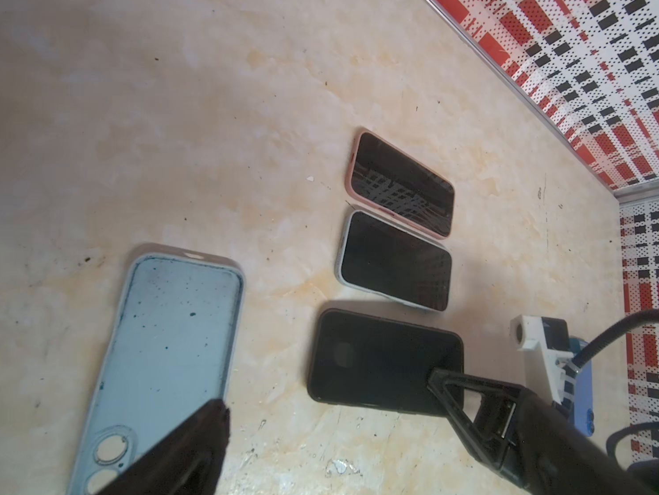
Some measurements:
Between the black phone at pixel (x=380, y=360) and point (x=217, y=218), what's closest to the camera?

point (x=217, y=218)

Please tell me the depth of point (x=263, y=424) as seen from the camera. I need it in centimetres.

around 24.9 cm

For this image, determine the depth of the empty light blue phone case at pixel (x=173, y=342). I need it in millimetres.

around 228 mm

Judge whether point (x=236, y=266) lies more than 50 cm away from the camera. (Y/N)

N

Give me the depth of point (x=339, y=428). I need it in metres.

around 0.276 m

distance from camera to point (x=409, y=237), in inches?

around 13.0 in

